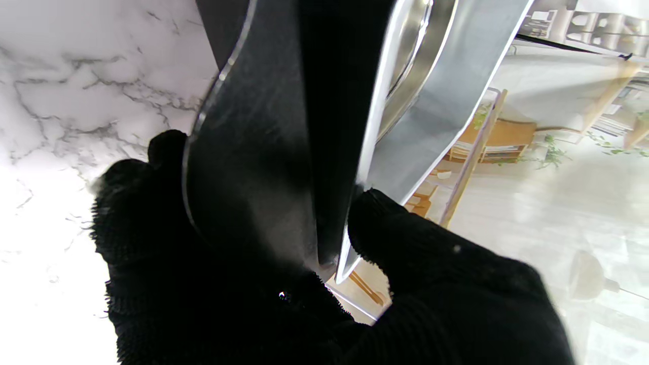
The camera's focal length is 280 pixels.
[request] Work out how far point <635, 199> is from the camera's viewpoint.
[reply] Around 78 centimeters.
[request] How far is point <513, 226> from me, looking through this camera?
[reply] Around 83 centimeters.
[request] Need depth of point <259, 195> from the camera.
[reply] Around 9 centimeters.
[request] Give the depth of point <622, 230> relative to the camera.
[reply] Around 74 centimeters.
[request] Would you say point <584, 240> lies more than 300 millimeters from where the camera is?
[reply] Yes.
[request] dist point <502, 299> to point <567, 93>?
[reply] Around 144 centimeters.
